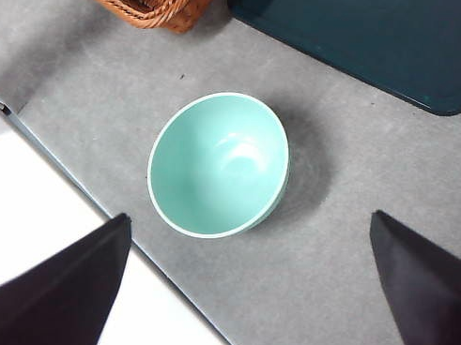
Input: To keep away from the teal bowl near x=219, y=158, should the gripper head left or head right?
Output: right
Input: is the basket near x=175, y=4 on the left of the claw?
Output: yes
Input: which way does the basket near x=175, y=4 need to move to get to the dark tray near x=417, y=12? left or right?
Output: right
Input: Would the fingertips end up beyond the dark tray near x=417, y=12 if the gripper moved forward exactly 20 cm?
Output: no
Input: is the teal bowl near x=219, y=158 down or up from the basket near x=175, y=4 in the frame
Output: down
